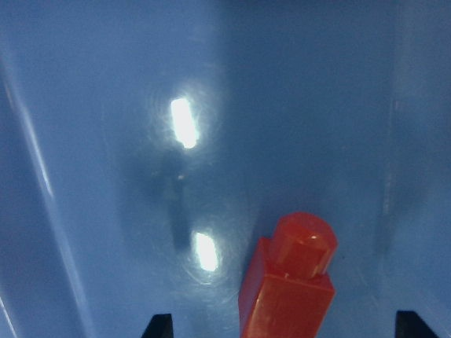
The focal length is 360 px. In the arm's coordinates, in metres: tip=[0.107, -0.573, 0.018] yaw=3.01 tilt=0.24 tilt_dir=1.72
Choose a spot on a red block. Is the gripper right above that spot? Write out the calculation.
Red block: pixel (287, 294)
Spot straight below the gripper: (281, 320)
Gap right in the picture ≈ 0.002 m
Gap up in the picture ≈ 0.016 m
Picture right, in the arm's axes = (cos(yaw), sin(yaw)) = (cos(3.01), sin(3.01)) = (-0.991, 0.131)
Picture up, in the arm's axes = (-sin(yaw), cos(yaw)) = (-0.131, -0.991)
Move = gap right * picture right + gap up * picture up = 0.002 * (-0.991, 0.131) + 0.016 * (-0.131, -0.991) = (-0.004, -0.016) m
Goal = tip + move = (0.107, -0.573) + (-0.004, -0.016) = (0.103, -0.589) m
Distance to move = sqrt((-0.004)^2 + (-0.016)^2) = 0.016 m
Lined up (within 0.02 m)? 0.016 < 0.02, so yes
